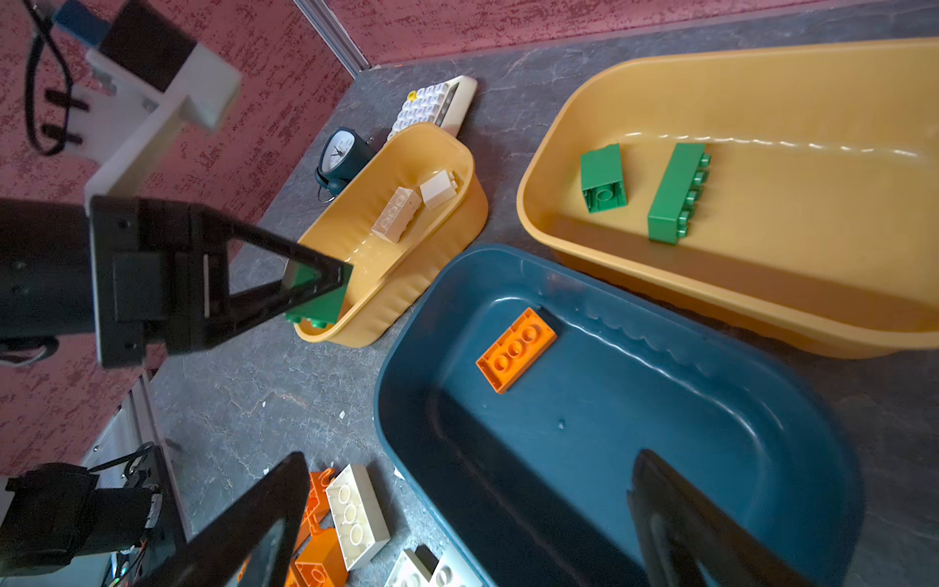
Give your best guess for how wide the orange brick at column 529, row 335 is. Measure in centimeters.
3.5 centimeters
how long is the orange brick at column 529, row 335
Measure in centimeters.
6.5 centimeters
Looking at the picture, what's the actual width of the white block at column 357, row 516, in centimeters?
4.2 centimeters
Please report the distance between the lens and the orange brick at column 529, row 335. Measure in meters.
0.271 meters
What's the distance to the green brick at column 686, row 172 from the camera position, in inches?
9.4 inches
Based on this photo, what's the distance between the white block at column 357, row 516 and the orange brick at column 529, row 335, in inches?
7.8 inches
